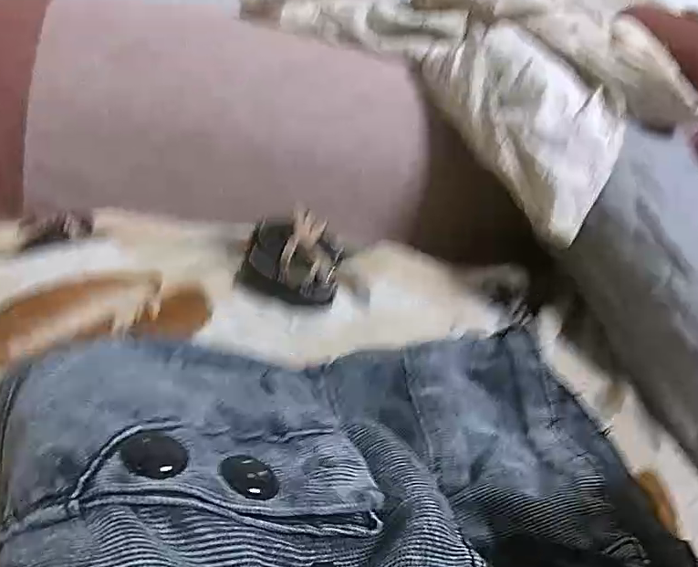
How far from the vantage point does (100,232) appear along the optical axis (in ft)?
1.302

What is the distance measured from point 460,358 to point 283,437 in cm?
13.3

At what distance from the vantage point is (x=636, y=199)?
19.41 inches

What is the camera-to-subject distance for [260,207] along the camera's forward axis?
50.3 centimetres

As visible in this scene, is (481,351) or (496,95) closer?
(481,351)

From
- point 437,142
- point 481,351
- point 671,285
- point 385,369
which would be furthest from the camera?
point 437,142

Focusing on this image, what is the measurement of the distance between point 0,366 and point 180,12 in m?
0.434

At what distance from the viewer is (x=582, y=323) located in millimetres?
566

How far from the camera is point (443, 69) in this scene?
589mm

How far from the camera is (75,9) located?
453 millimetres

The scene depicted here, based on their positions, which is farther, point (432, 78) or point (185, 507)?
point (432, 78)

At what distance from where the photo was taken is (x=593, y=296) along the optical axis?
20.65 inches

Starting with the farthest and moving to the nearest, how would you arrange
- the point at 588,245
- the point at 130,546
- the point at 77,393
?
the point at 588,245 → the point at 77,393 → the point at 130,546

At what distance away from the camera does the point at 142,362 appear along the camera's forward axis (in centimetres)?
16.0

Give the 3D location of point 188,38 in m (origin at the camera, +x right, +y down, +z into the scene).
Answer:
(-0.135, -0.241, 0.486)

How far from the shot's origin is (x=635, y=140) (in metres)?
0.581

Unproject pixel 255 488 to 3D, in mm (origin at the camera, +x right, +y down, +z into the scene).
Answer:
(-20, 46, 117)

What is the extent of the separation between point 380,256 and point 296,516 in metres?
0.399

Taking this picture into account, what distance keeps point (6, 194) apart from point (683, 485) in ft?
2.018

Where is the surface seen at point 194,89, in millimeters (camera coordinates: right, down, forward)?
(-125, -178, 469)

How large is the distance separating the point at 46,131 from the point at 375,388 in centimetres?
36.2

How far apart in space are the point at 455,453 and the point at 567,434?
0.192ft
